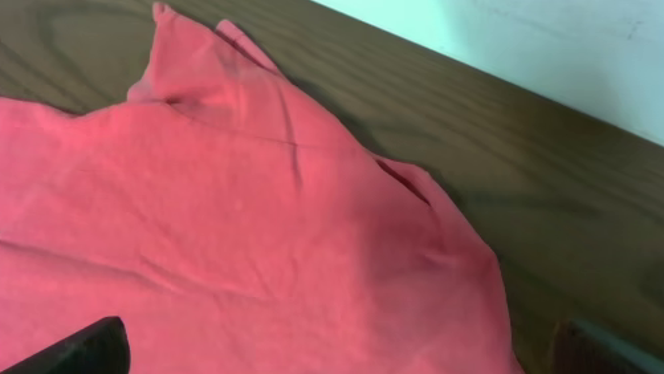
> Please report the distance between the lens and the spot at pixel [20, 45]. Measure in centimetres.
31.0 centimetres
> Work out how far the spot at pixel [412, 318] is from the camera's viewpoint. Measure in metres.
0.244 metres
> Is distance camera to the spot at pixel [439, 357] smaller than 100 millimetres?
no
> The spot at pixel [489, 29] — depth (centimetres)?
27.1 centimetres
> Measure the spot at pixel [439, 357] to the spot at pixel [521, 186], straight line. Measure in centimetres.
11.9 centimetres
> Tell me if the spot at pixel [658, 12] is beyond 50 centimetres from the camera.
no
